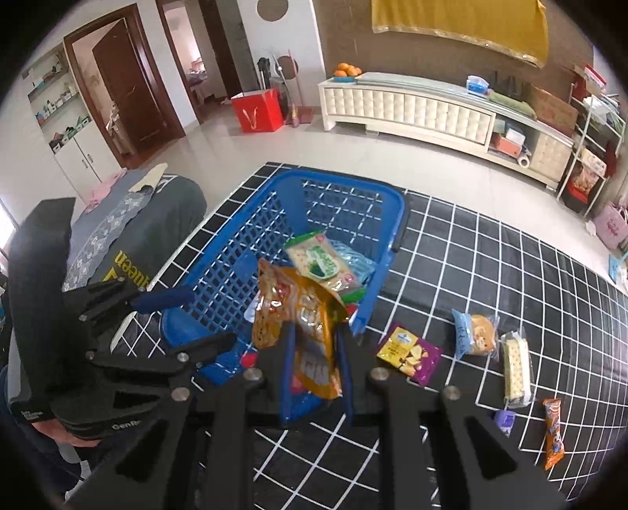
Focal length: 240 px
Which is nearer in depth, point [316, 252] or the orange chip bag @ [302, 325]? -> Closer: the orange chip bag @ [302, 325]
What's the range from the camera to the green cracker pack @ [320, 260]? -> The depth is 31 centimetres.
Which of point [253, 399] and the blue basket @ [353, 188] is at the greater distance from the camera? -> My answer is the blue basket @ [353, 188].
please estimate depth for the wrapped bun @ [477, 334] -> It's 24 centimetres away.
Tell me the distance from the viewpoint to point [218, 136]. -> About 195 centimetres from the camera.
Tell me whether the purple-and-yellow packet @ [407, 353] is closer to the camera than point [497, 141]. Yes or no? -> Yes
